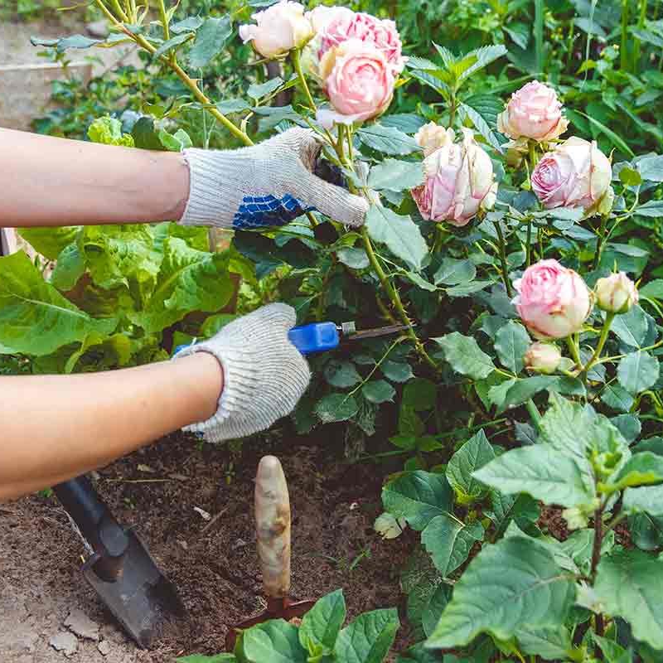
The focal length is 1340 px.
What's the distance from my viewpoint to the wooden plank at (x=16, y=89)?
Answer: 191 centimeters
The green leaf at (x=505, y=594) is how far from the camera?
Answer: 92 centimeters
The surface at (x=522, y=463) and the white knit glove at (x=264, y=186): how much farther off is the second one?
Answer: 28 centimeters
dist the green leaf at (x=505, y=594) to the pruning shears at (x=330, y=336)?
Answer: 37 centimeters
how about the pruning shears, is it farther than 180 centimeters from the camera
Answer: no
Taking depth into account, what's the distance between the wooden plank at (x=16, y=89) and the white knit glove at (x=264, y=186)?
Answer: 85 centimeters
In three-dimensional space, how far apart are the surface at (x=194, y=460) and the surface at (x=147, y=422)?
Answer: 34 centimeters
Compute the depth of the surface at (x=194, y=460) in camera coordinates.
Answer: 139 centimeters
